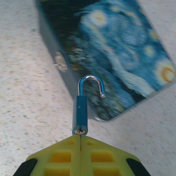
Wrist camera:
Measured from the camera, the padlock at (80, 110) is 0.089 m away.
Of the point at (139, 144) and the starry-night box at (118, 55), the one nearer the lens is the starry-night box at (118, 55).
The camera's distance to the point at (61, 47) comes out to 0.156 m.
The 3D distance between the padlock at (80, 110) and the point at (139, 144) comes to 0.195 m.
